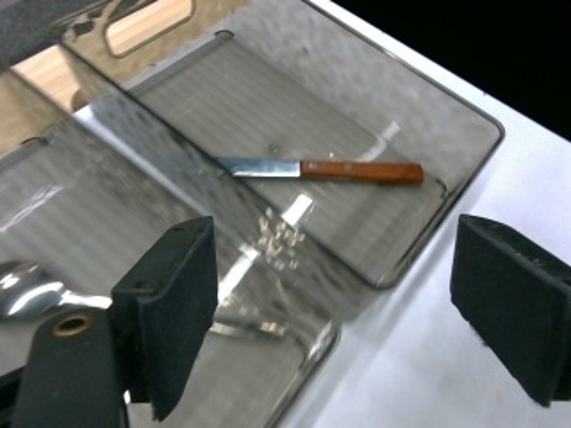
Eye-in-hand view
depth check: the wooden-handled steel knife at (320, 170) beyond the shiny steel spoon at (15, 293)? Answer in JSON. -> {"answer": true}
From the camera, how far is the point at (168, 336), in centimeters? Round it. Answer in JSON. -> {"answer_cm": 7}
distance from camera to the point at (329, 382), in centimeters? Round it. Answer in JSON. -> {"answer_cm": 24}
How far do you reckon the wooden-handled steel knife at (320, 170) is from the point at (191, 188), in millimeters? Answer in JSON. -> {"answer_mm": 98}
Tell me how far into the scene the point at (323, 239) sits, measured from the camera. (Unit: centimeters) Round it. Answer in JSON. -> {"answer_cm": 28}
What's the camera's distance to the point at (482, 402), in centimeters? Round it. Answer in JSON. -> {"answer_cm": 24}
